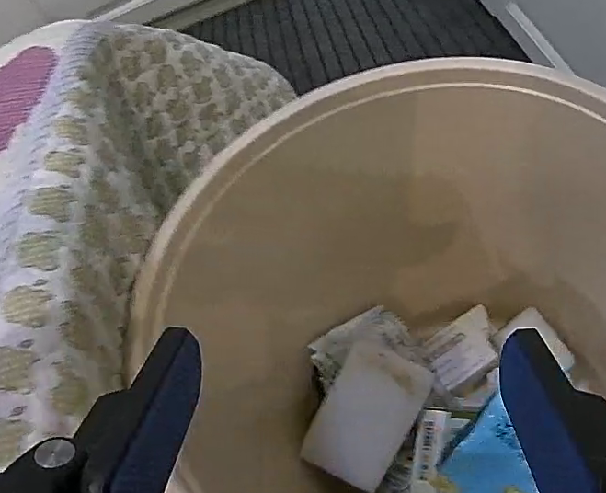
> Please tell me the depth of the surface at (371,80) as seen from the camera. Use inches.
approximately 11.6 in
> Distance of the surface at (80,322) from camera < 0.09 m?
no
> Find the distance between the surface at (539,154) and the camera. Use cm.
approximately 29.2 cm
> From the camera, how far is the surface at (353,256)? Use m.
approximately 0.377 m
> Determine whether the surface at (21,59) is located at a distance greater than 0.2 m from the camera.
yes
